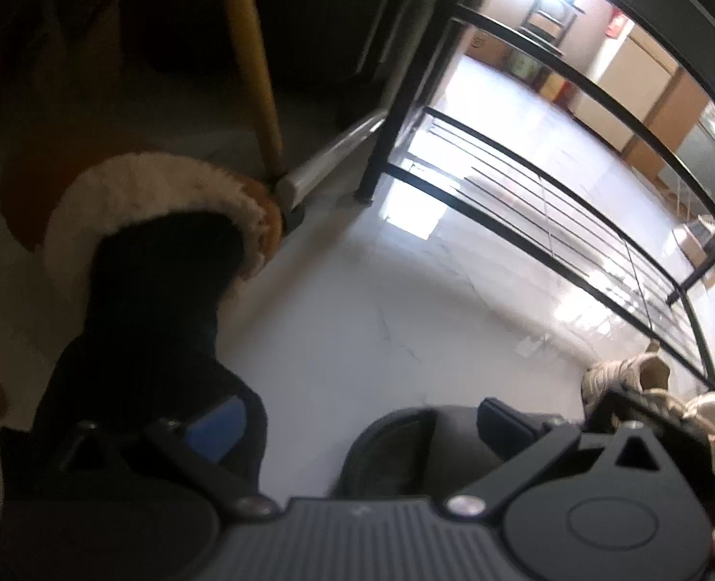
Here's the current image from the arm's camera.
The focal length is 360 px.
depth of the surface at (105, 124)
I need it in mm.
389mm.
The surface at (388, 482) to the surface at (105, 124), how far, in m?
0.571m.
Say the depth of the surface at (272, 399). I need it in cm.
24.3cm.
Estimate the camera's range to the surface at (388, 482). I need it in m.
0.214m.
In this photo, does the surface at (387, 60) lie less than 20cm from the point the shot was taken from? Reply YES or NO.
NO.
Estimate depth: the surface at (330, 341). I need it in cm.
28.9cm.
